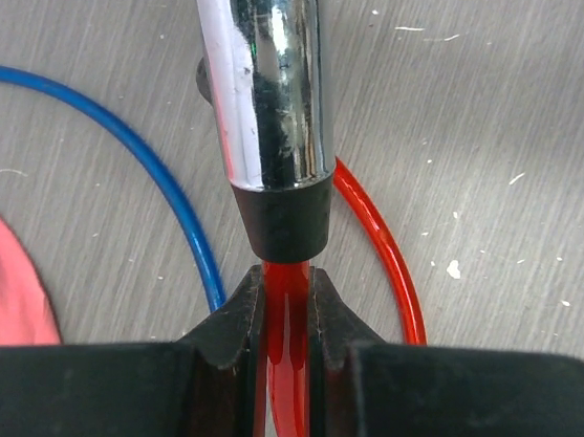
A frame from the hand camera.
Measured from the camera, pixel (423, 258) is 10 in away.
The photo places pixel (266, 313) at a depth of 5 in.
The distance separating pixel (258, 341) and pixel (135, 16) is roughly 12 in.
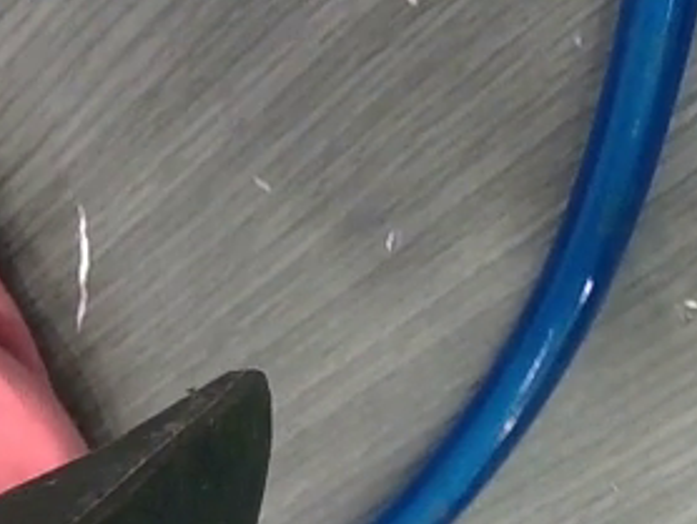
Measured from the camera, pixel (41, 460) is 8 in away.
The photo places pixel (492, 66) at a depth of 6 in.
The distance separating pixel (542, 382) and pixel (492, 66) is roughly 2 in.
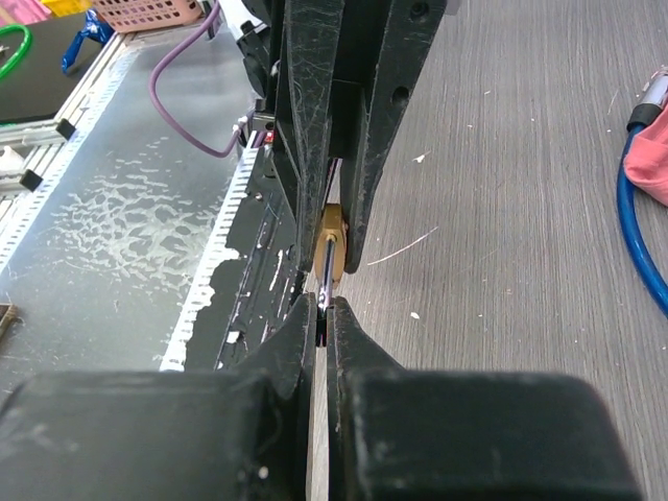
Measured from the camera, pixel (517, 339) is 13 in away.
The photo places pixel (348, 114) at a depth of 8 in.
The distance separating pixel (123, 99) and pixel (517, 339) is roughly 29 in.
